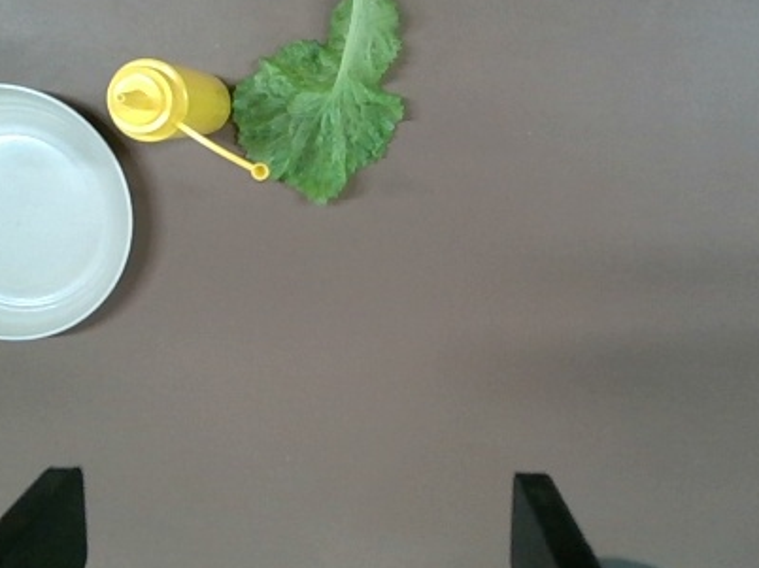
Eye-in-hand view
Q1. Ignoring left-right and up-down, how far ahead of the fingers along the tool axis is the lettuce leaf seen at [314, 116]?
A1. 39.3 cm.

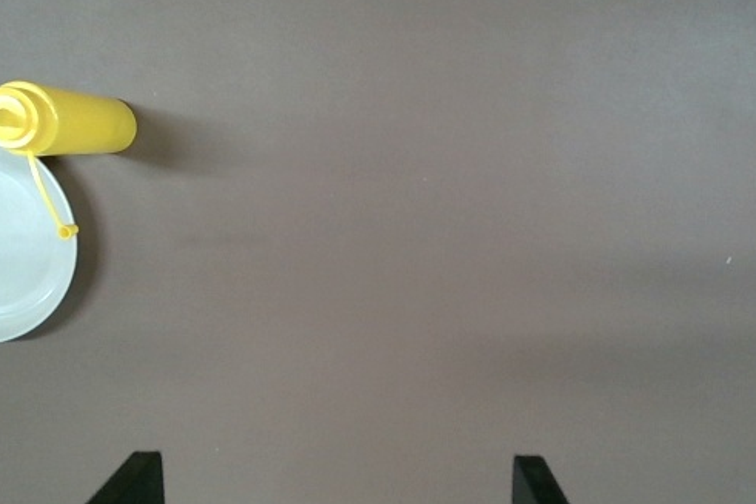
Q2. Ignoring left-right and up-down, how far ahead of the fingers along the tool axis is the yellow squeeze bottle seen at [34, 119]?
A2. 22.7 cm.

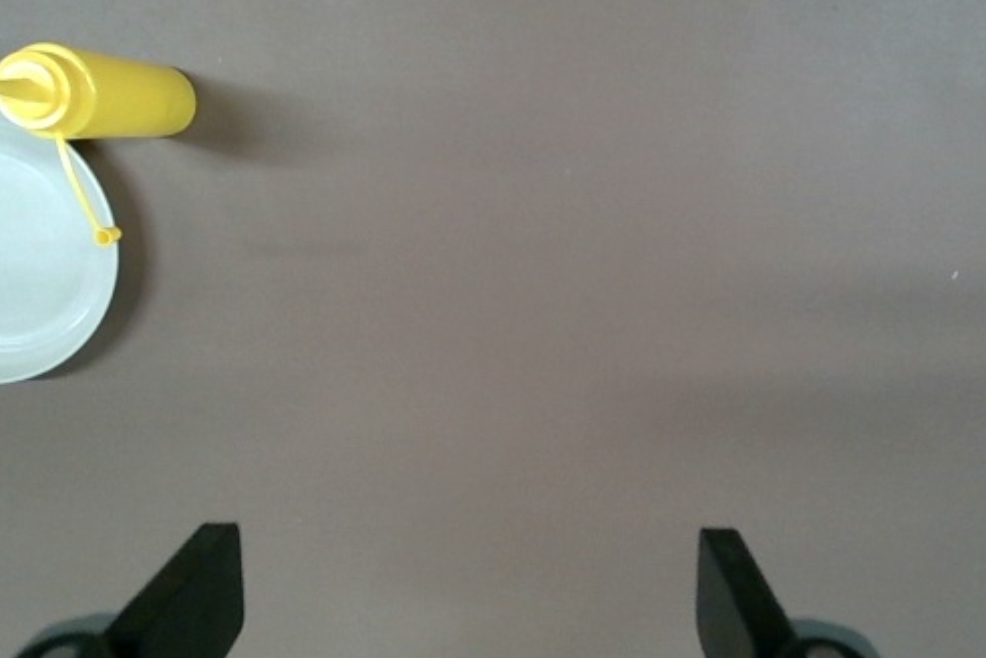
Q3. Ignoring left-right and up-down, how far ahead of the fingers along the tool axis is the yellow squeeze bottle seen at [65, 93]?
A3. 23.2 cm.

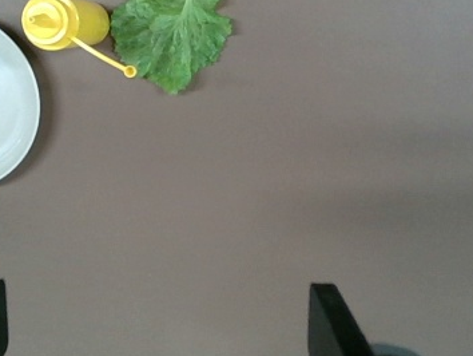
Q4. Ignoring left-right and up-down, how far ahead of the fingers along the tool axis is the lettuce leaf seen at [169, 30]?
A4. 39.3 cm.

